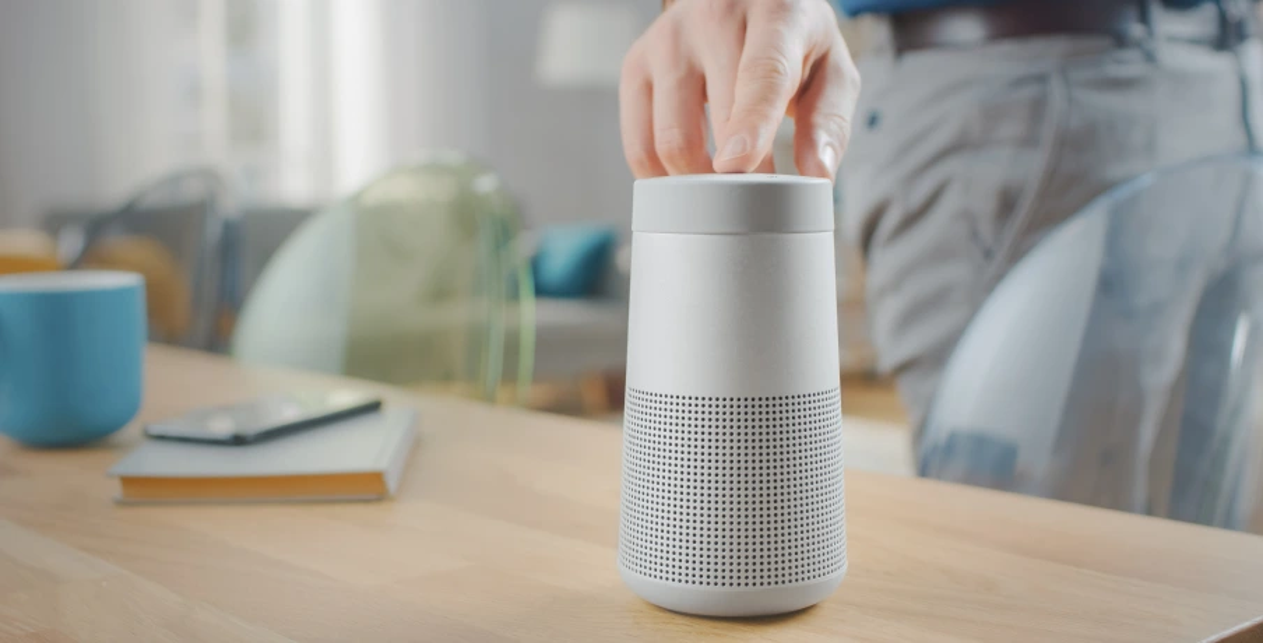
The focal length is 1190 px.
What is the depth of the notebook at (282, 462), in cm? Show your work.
Edge pixels: (110, 474), (417, 433)
True size across the view ≈ 15.6 cm
Size in the image = √((417 − 110)² + (474 − 433)²) = 310 px
Depth = focal length × true size ÷ size in the image = 1190 × 15.6 ÷ 310 = 59.9 cm
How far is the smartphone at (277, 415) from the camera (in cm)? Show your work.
Edge pixels: (153, 439), (381, 399)
True size across the view ≈ 13.5 cm
Size in the image = √((381 − 153)² + (439 − 399)²) = 231 px
Depth = focal length × true size ÷ size in the image = 1190 × 13.5 ÷ 231 = 69.5 cm
